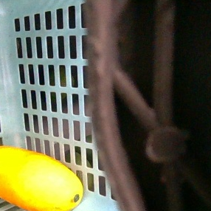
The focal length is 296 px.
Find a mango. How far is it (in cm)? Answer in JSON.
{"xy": [26, 179], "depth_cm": 27.8}
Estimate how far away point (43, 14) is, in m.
0.268
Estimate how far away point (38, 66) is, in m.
0.294
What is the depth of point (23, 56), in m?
0.297
